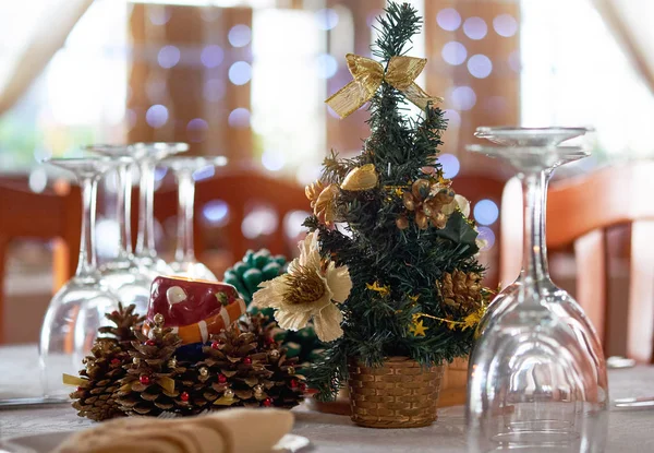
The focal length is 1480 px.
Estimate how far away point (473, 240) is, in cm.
103.7
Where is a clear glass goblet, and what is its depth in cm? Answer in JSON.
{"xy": [76, 293], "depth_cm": 116.9}
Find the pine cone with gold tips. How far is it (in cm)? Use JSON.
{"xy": [150, 372], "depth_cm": 102.4}
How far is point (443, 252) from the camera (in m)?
1.022
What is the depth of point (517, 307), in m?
0.916
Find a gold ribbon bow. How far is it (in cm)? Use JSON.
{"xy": [375, 78], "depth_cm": 104.9}
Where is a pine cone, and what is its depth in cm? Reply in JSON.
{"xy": [245, 370], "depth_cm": 104.1}
